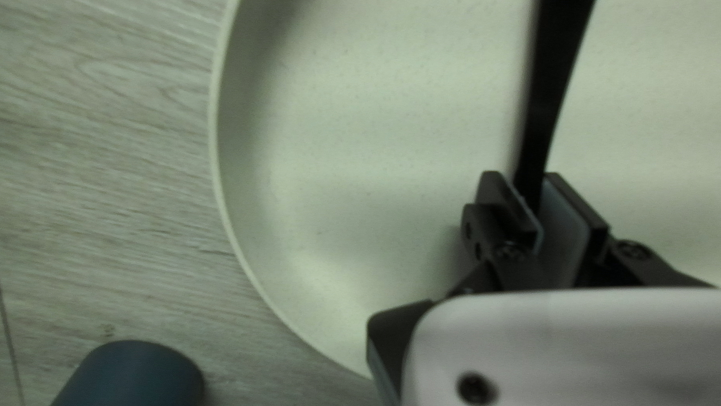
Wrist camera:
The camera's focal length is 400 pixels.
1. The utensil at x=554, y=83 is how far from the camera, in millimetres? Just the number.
132
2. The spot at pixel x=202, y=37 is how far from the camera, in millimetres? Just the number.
128
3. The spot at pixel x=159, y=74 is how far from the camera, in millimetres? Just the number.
134
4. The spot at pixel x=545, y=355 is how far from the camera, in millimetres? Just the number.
71
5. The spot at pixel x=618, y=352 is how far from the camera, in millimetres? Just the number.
71
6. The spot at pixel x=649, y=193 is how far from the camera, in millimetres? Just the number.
162
